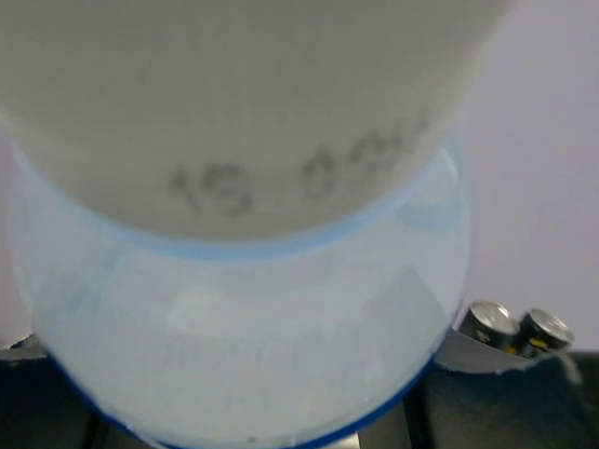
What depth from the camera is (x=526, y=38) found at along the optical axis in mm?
544

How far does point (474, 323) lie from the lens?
471 mm

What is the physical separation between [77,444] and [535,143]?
68.6cm

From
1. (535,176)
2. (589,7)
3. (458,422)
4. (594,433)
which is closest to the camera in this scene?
(594,433)

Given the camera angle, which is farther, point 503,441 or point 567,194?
point 567,194

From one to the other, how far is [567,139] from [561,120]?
34mm

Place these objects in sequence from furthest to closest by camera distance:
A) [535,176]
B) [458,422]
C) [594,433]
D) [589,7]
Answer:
[535,176] → [589,7] → [458,422] → [594,433]

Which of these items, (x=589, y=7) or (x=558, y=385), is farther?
(x=589, y=7)

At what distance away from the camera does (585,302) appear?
2.585 ft

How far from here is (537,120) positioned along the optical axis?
602 millimetres

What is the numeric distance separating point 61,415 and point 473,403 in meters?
0.058

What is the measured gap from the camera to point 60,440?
64 mm

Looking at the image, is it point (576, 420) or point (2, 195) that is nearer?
point (576, 420)

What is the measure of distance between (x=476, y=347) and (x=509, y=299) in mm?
784

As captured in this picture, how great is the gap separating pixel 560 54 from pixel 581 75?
46mm

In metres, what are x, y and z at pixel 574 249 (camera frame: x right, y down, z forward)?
(0.467, 0.043, 0.725)

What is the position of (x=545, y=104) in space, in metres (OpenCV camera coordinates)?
(0.343, -0.168, 0.591)

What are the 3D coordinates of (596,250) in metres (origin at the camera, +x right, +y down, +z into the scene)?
(0.506, 0.045, 0.729)

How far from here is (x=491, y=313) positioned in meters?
0.482

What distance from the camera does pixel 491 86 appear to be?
0.569m

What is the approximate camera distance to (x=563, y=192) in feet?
2.183

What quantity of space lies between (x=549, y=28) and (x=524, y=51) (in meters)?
0.038

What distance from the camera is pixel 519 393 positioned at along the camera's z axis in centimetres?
4.3
